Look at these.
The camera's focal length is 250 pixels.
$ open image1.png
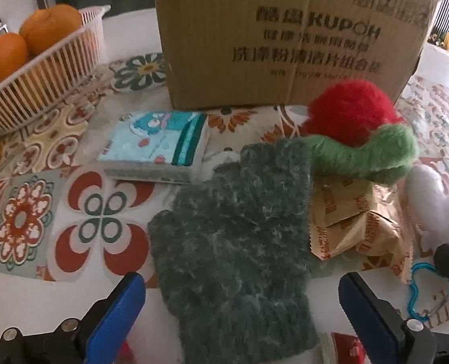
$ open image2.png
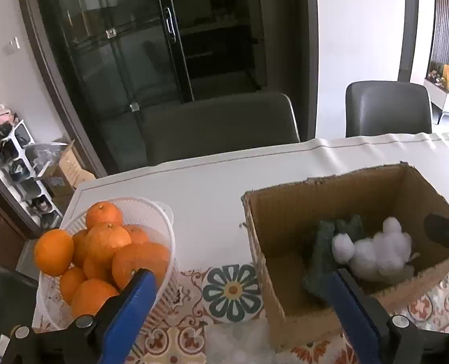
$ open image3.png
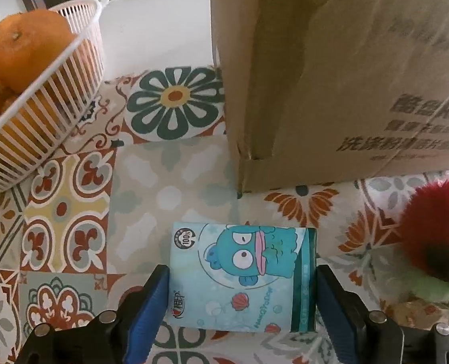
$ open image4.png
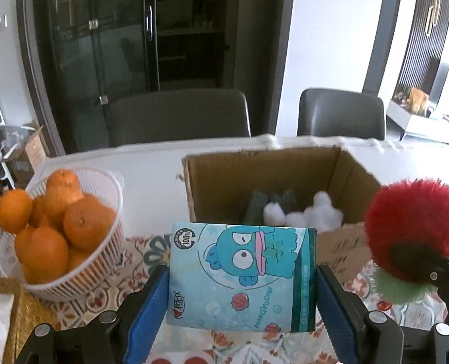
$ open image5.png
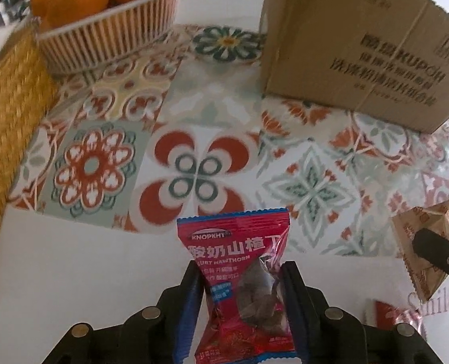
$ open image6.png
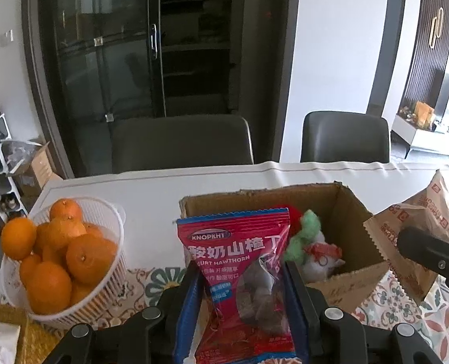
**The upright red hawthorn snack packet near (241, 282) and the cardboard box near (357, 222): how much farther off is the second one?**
20.5 centimeters

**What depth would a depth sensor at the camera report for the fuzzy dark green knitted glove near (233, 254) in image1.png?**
11.7 centimeters

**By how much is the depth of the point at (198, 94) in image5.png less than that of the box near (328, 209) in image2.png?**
6.1 centimeters

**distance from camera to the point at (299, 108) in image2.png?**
156.0 centimeters

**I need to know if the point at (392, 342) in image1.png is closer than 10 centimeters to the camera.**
yes

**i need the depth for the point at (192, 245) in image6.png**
11.2 centimeters

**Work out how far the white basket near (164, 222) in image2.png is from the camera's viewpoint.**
35.9 centimeters

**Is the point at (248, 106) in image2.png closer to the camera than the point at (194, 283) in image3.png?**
no

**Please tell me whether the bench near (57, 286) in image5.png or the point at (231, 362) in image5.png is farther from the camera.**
the bench near (57, 286) in image5.png

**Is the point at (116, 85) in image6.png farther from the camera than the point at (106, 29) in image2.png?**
yes

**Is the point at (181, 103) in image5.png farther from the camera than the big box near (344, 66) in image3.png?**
yes

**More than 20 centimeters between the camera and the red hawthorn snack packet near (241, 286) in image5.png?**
no

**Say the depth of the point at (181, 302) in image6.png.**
7.8 centimeters

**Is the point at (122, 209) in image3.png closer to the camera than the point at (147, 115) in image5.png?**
yes

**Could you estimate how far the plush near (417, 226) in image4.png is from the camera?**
10.5 centimeters

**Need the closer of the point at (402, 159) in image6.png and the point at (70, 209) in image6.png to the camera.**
the point at (70, 209) in image6.png

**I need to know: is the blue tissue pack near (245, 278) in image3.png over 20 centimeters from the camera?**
no

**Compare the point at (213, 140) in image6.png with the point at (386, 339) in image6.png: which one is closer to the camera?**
the point at (386, 339) in image6.png

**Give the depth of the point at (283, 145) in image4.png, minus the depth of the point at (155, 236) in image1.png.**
48.8 centimeters

